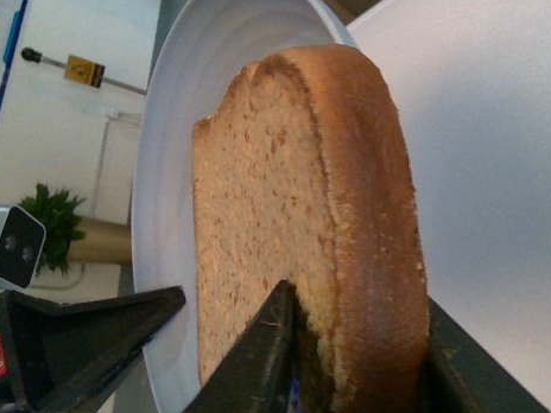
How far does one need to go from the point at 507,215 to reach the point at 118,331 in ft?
1.019

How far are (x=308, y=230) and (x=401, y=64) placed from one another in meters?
0.496

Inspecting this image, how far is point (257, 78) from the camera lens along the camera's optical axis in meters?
0.123

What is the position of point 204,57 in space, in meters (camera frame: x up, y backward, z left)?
(0.068, -0.215, 0.032)

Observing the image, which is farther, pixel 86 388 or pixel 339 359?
pixel 86 388

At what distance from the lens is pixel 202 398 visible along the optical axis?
6.8 centimetres

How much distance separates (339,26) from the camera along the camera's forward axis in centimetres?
12.3

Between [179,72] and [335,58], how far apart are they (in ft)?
0.505

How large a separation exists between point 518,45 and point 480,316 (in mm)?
242

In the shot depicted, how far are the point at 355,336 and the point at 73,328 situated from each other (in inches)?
7.58

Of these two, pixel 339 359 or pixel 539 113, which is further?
pixel 539 113

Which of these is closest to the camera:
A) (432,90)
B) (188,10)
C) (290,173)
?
(290,173)

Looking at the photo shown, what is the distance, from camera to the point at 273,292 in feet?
0.296

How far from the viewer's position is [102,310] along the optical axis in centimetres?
23.4

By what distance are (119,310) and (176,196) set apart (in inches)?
2.54

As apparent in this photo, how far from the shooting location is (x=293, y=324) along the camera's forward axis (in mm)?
90

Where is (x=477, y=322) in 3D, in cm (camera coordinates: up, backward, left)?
(-9.7, -38.4, -16.9)

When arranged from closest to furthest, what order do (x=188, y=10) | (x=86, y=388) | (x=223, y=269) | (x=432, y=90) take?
(x=223, y=269)
(x=188, y=10)
(x=86, y=388)
(x=432, y=90)

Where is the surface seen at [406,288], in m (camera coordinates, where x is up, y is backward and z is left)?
(-0.013, -0.076, -0.022)

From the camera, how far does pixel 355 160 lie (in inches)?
3.11

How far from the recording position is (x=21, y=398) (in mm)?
207

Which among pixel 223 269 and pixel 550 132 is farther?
pixel 550 132

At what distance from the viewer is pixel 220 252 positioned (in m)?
0.174
